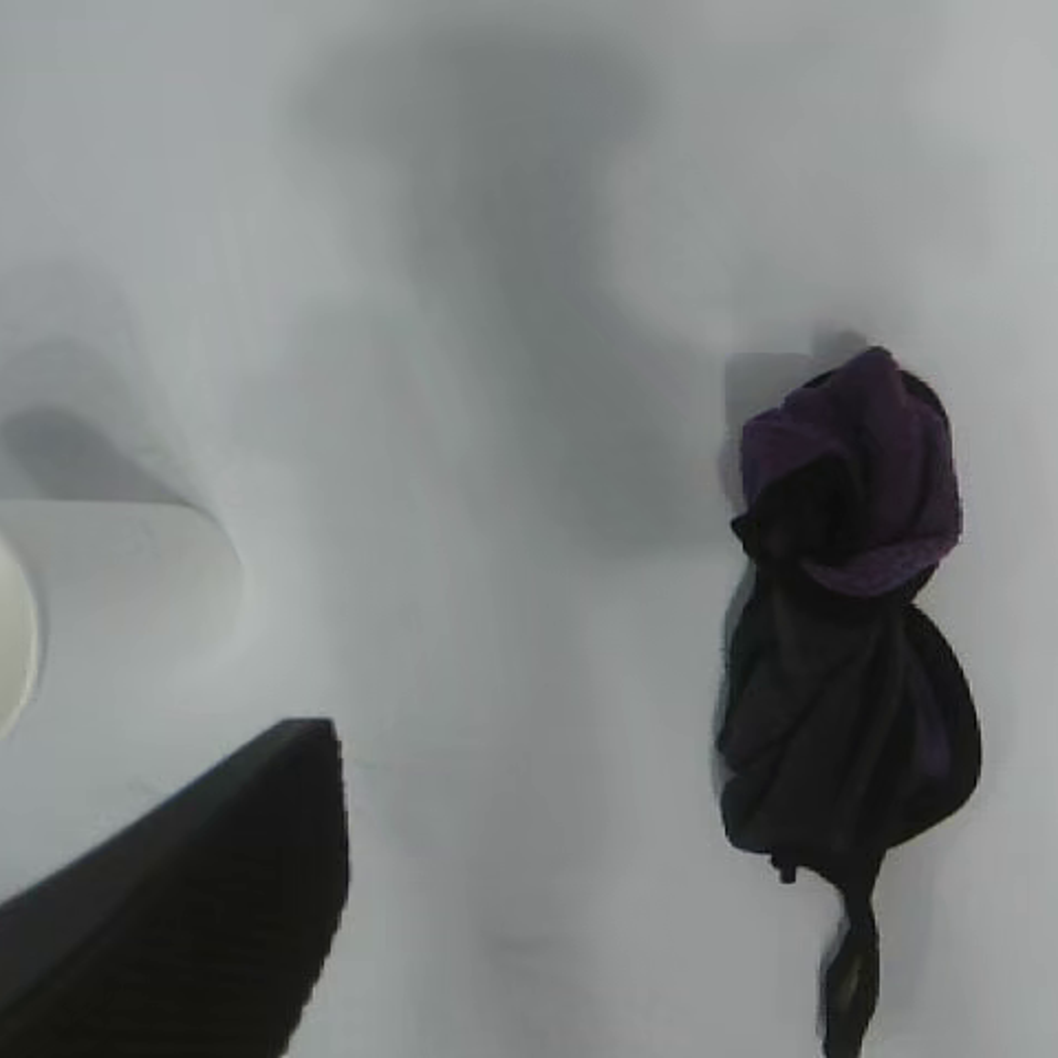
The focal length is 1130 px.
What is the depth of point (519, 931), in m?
0.31
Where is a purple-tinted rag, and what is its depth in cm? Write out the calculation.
Pixel: (858, 419)
Opposite edges: (800, 390), (921, 571)
Apparent span = √((921 − 800)² + (571 − 390)²) = 218 px
Actual span ≈ 5.3 cm
Depth = focal length × actual span ÷ apparent span = 1130 × 5.3 ÷ 218 = 27.5 cm
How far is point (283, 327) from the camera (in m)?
0.34
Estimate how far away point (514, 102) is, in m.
0.31
